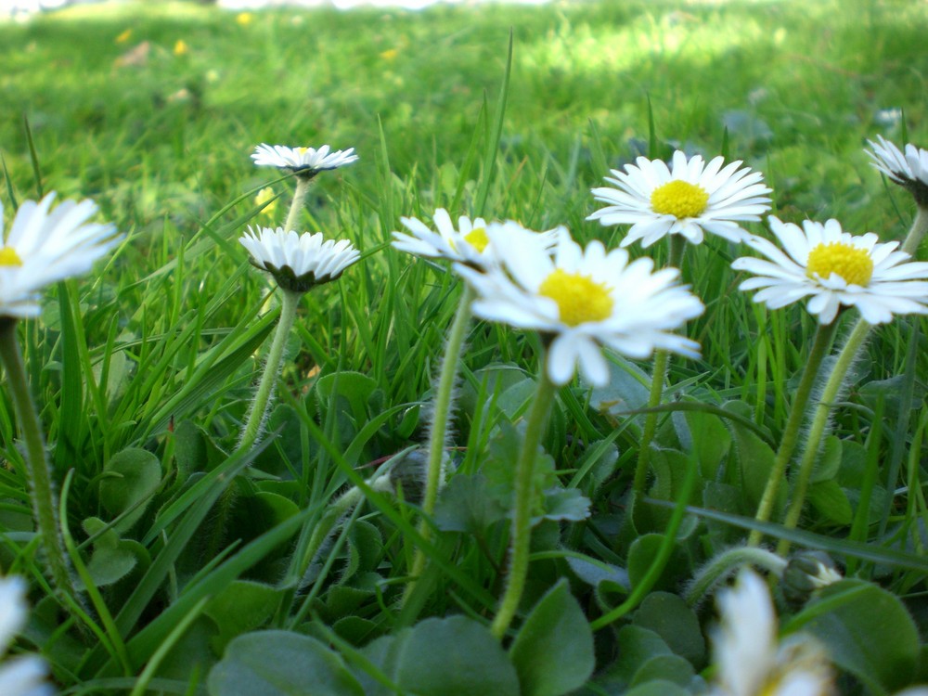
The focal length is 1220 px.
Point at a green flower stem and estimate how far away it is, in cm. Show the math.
Location: (439, 429)
Edges: (403, 604), (464, 287)
Size in the image = sqrt((464 - 403)^2 + (604 - 287)^2) = 323 px
Actual size: about 3.7 cm
Depth = focal length * actual size / size in the image = 1220 * 3.7 / 323 = 14.0 cm
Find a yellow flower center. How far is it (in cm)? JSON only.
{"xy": [577, 297], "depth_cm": 11.8}
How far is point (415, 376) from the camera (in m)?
0.185
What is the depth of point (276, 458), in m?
0.168
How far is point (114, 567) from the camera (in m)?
0.139
